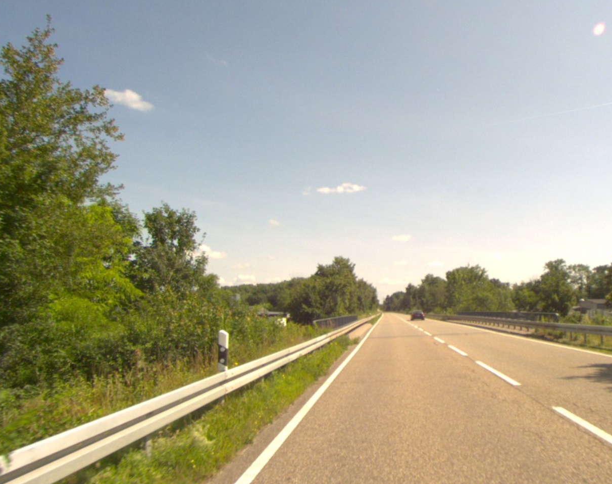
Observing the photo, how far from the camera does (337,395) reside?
8858mm

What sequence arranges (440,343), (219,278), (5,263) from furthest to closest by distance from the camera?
(219,278), (440,343), (5,263)

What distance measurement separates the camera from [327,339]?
16.3 metres

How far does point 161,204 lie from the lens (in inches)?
962

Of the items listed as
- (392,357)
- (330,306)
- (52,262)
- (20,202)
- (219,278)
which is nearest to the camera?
(20,202)

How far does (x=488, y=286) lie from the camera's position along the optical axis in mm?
66081

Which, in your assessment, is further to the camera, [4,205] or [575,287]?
[575,287]

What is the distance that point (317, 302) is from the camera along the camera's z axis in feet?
188

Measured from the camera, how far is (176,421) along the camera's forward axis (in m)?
5.00

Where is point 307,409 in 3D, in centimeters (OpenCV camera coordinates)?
(8, 287, 765)

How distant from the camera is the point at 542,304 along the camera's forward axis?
4875 cm

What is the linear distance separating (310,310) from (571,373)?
153 ft

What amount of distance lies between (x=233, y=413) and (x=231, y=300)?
18290 mm

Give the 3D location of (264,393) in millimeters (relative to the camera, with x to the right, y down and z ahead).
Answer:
(-664, 2683, 8034)

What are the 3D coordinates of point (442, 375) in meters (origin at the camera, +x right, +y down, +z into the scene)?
(3.44, 3.32, 10.75)

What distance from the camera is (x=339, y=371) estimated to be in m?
12.4

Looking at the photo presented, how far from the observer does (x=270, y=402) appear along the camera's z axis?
743 centimetres

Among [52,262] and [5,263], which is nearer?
[5,263]

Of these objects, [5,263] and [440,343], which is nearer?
[5,263]

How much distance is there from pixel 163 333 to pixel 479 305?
174 ft

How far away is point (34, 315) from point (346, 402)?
8.51 metres

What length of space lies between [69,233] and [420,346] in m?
13.5

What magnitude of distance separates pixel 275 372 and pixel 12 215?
5.43m
